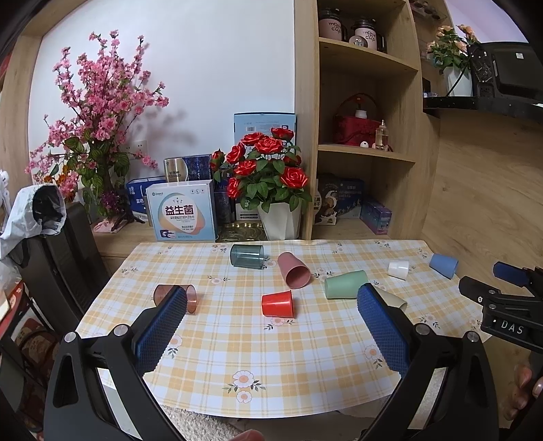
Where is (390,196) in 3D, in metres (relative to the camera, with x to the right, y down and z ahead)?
(0.546, -0.112, 0.855)

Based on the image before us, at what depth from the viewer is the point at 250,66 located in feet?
2.655

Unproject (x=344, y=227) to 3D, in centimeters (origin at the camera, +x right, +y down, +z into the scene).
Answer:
(34.6, 3.4, 95.3)

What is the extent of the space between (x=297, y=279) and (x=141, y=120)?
1.078 metres

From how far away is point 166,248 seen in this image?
2.361ft

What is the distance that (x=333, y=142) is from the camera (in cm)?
90.0

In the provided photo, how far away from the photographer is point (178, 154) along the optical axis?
38.02 inches

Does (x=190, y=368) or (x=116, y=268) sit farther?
(x=116, y=268)

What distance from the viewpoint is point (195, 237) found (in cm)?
83.2

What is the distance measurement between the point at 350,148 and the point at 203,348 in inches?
27.53

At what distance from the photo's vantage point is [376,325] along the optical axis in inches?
3.37

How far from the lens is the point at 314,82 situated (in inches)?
21.44

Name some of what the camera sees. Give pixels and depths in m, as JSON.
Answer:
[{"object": "white wall", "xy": [203, 83], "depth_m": 0.829}]

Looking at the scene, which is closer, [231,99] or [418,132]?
[418,132]

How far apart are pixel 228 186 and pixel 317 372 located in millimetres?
596

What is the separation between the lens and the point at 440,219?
2.148 ft

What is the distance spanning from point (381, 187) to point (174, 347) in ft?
3.394

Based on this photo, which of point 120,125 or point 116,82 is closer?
point 116,82
